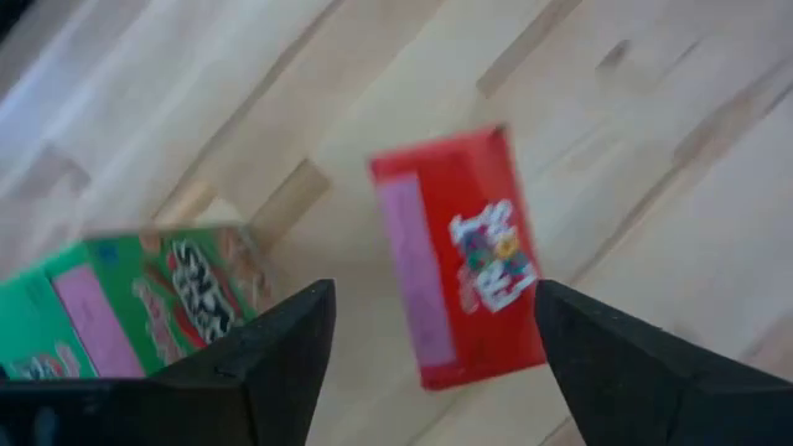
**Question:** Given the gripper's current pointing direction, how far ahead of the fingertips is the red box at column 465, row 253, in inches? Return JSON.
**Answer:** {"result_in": 0.4}

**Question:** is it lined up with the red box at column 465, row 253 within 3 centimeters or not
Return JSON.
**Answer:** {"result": true}

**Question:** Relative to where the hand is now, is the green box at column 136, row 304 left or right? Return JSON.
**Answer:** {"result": "left"}

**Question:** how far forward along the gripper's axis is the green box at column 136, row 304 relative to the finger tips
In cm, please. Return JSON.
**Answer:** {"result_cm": 2.2}

